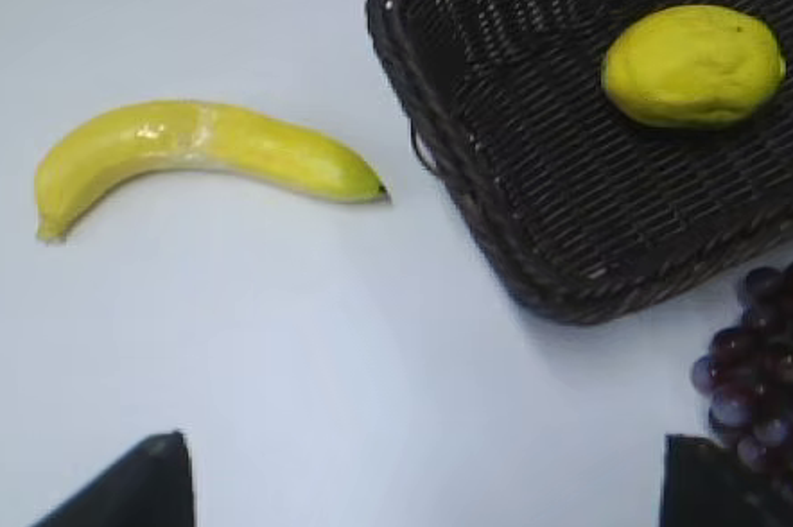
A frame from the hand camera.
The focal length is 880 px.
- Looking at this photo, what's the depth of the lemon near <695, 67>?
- 43.2 centimeters
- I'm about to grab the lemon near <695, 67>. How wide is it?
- 6.0 centimeters
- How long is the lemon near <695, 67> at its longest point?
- 8.8 centimeters
